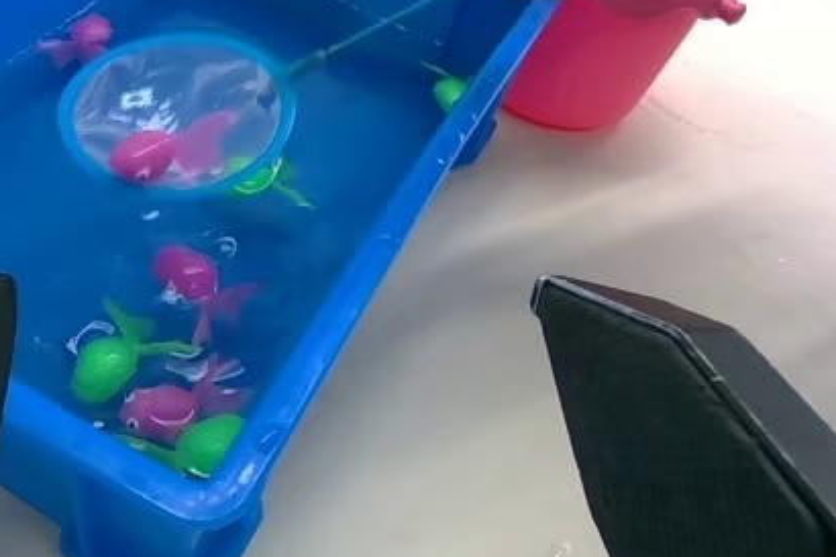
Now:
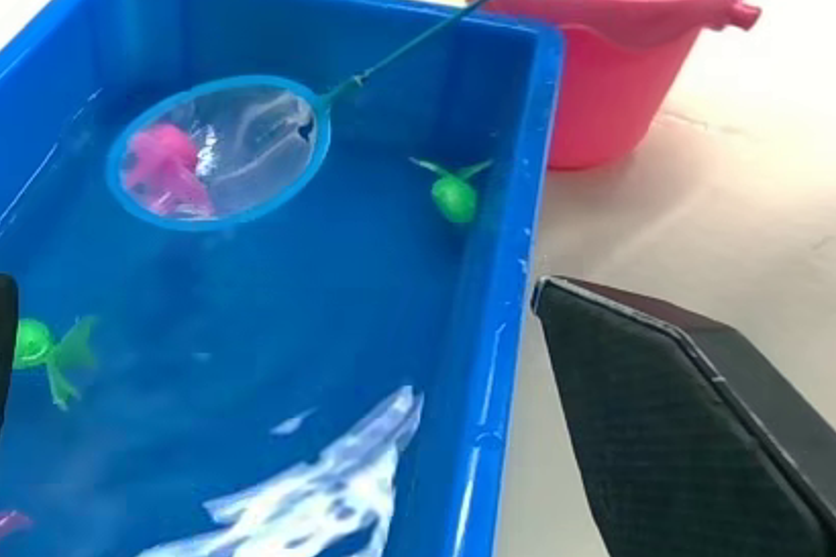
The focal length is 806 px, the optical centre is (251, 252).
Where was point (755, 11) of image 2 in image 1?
[741, 8]
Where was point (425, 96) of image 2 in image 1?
[436, 24]
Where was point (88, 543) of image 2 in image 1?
[66, 303]
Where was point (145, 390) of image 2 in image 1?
[139, 205]
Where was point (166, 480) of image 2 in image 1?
[139, 273]
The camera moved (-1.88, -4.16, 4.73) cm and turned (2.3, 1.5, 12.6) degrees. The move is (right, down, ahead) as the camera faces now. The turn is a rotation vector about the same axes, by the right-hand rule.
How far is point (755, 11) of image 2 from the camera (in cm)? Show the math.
Match in image 1: (741, 8)
Lens distortion: too large to triangulate
Depth by eye ≈ 30.2 cm
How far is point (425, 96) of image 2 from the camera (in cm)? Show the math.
Match in image 1: (436, 24)
Lens distortion: small
With the camera's turn undone = (436, 24) rotated by (-2.3, -1.5, -12.6) degrees = (362, 27)
Parallax in y = 27 - 96 = -69 px
Pixels from centre = 27 - 252 = -225 px
Depth = (focal length * move down - pixels from centre * move ahead) / parallax = (806 * (-4.16) - (-225) * 4.73) / (-69) = (-3352.96 - (-1064.25)) / (-69) = -2288.71 / (-69) = 33.2 cm
